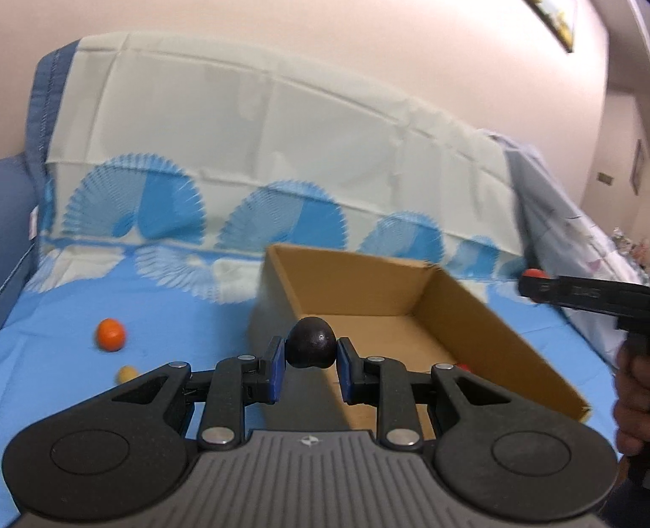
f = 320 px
**Question:** Please report the distance between the lens and the open cardboard box at (503, 337). No need to be exact.
**Answer:** Approximately 362 mm.

**Question:** Please report the distance between the lens and the orange fruit at (110, 333). No need to be exact.
**Answer:** Approximately 293 mm.

**Question:** Please report the distance between the lens and the dark purple-black fruit at (312, 342). No need to be exact.
**Answer:** Approximately 138 mm.

**Question:** Please report the distance between the lens and pixel (195, 390). No need to be exact.
**Answer:** Approximately 82 mm.

